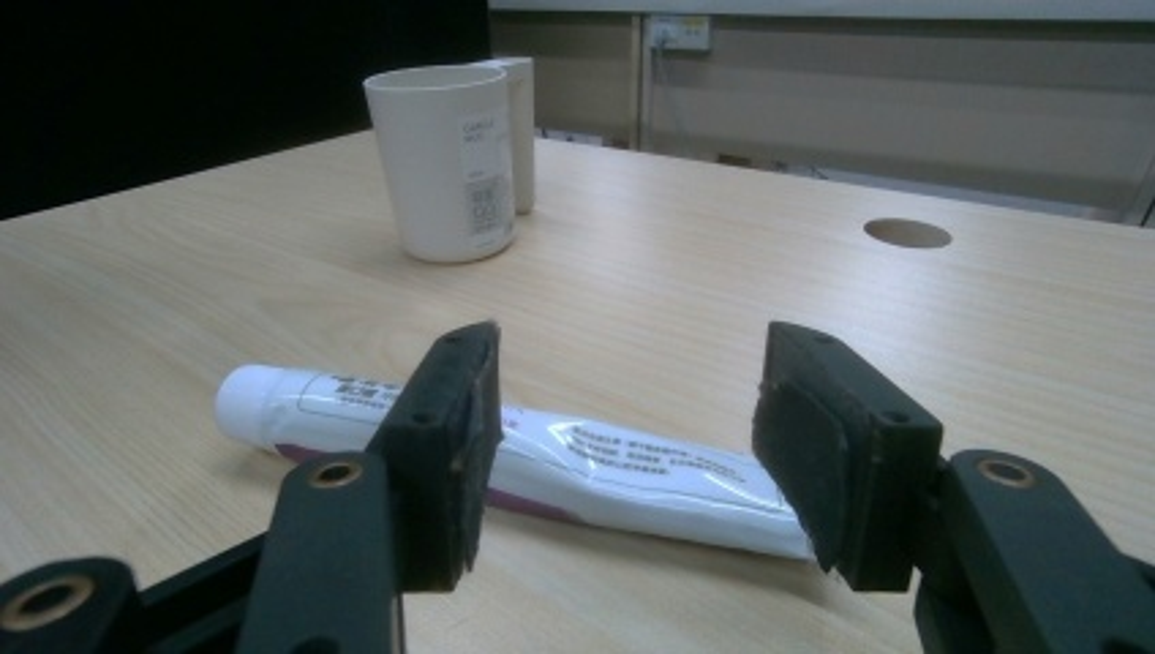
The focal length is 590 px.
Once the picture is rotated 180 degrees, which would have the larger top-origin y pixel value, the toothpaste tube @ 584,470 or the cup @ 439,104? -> the cup
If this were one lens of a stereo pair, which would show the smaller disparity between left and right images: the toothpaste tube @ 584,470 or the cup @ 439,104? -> the cup
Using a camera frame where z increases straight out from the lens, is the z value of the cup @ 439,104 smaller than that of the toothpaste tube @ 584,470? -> no
